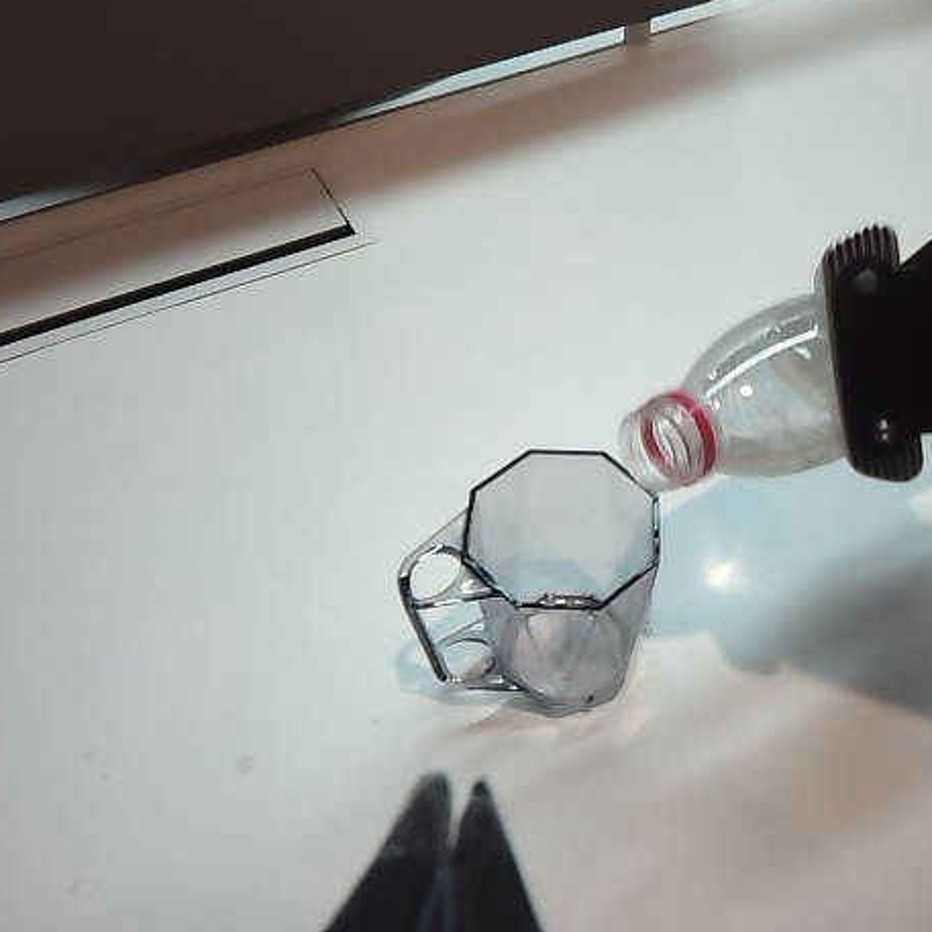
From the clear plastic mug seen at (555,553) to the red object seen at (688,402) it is 5.8 in.
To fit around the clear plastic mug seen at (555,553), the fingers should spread 3.6 in.
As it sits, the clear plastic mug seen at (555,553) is 4.0 in tall.
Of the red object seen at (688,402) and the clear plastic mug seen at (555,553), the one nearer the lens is the red object.
